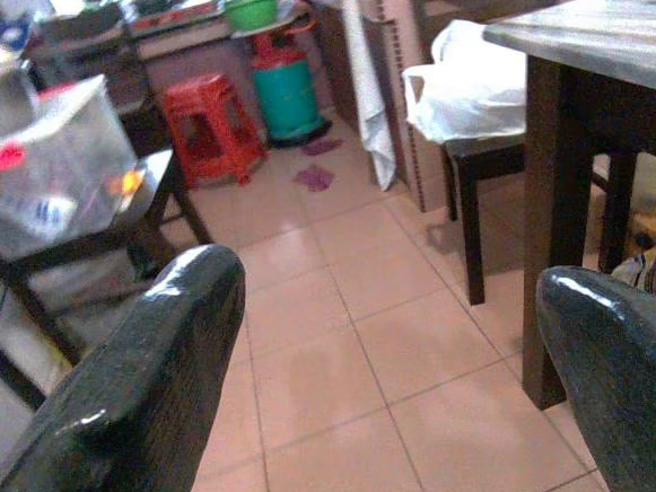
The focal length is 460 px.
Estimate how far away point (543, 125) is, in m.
0.576
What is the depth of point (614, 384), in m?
0.075
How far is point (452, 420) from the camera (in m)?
0.946
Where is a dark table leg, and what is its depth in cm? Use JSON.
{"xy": [558, 164], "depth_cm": 57.5}
